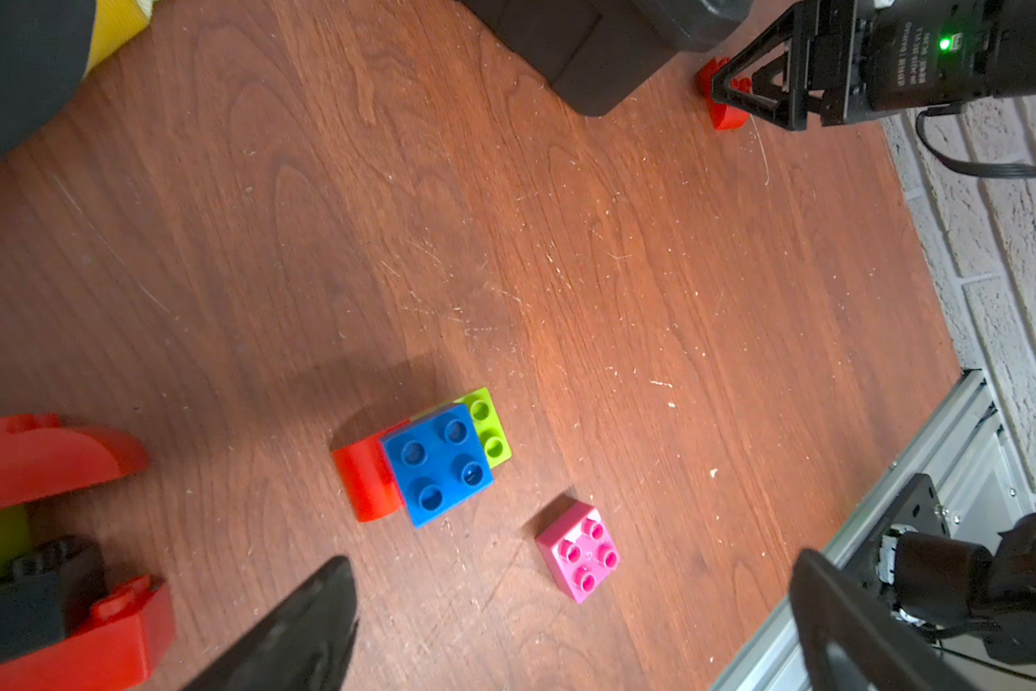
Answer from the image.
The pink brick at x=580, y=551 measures 38 mm across.
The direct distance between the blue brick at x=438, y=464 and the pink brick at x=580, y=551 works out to 102 mm.
